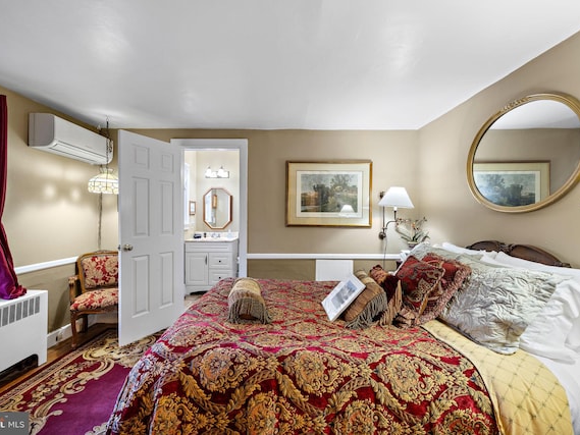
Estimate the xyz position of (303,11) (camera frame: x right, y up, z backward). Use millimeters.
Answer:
(68, 1097, -1428)

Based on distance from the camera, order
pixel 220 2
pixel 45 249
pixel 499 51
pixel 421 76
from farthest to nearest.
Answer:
pixel 45 249 → pixel 421 76 → pixel 499 51 → pixel 220 2

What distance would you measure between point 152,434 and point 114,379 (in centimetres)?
145

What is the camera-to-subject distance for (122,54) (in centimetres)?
181

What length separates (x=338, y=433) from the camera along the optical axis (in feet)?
3.55

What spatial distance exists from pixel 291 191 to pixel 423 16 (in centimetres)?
222

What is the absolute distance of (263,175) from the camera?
344cm

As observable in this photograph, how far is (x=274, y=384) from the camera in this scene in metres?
1.13

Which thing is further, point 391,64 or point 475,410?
point 391,64

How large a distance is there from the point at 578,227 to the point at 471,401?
125 cm

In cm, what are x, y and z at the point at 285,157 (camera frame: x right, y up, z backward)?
(-6, 77, -344)

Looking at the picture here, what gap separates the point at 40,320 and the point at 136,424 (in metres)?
1.93

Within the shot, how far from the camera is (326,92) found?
2.38m

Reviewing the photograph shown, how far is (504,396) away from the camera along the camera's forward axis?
1.09m

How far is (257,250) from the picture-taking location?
3450 millimetres

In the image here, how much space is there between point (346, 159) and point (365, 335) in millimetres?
2448

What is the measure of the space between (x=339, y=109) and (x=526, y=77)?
144 centimetres

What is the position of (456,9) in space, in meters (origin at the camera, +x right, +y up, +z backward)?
(0.86, 1.09, -1.42)

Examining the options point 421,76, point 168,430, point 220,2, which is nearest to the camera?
point 168,430

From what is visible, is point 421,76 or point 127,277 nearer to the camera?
point 421,76

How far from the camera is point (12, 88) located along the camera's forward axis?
7.55 feet

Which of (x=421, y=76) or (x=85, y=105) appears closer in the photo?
(x=421, y=76)

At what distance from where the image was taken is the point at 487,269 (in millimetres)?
1556
